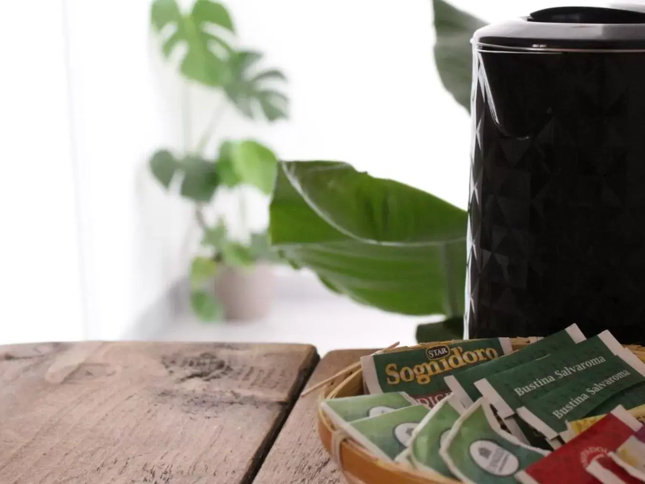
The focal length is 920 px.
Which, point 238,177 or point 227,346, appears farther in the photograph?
point 238,177

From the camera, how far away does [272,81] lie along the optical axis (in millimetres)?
3107

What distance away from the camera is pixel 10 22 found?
2.22m

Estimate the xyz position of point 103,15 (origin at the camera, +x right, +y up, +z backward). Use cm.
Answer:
(-66, 68, -278)

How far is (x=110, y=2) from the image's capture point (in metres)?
2.83

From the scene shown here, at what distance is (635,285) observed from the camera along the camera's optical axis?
55 cm

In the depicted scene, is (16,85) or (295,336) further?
(295,336)

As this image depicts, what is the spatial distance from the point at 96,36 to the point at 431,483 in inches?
101

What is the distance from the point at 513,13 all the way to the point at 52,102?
4.71 feet

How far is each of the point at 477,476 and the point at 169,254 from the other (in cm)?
294

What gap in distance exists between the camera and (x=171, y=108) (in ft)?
10.5

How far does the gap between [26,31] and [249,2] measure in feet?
3.14

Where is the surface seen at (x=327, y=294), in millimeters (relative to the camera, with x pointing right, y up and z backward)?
(18, -190, -3361)

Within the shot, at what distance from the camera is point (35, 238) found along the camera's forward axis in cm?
231

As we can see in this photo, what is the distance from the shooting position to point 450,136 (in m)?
3.02

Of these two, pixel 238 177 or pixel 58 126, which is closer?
pixel 58 126

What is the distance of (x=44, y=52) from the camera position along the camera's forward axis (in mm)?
2419

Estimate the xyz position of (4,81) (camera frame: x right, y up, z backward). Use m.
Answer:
(-0.73, 0.37, -2.15)

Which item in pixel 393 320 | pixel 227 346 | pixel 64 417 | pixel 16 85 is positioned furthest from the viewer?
pixel 393 320

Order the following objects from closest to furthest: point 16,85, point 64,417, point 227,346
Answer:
1. point 64,417
2. point 227,346
3. point 16,85

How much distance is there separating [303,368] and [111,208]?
2091mm

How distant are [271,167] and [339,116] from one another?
1.09 feet

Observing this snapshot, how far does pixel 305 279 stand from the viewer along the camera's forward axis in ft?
11.1
